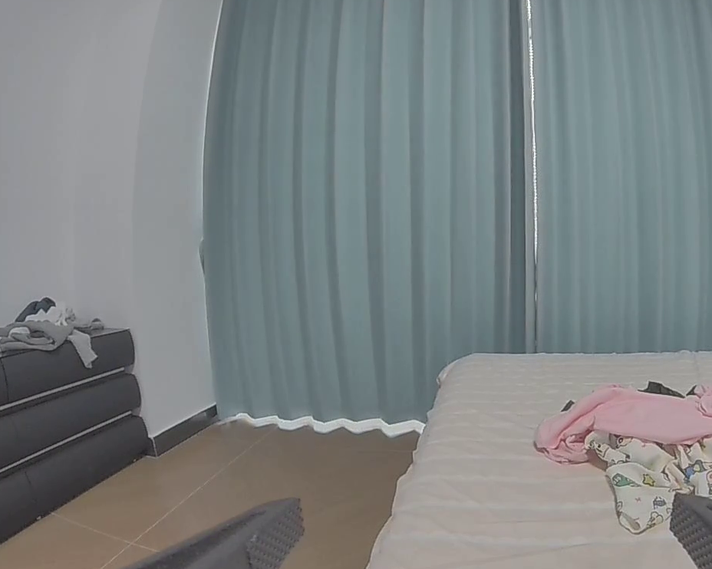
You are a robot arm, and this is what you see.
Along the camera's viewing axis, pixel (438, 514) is 49 centimetres out.
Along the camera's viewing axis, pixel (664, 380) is 88 centimetres out.
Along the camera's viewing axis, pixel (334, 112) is 185 centimetres out.
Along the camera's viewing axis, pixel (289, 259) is 195 centimetres out.
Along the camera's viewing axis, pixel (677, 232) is 139 centimetres out.
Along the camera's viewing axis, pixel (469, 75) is 165 centimetres out.
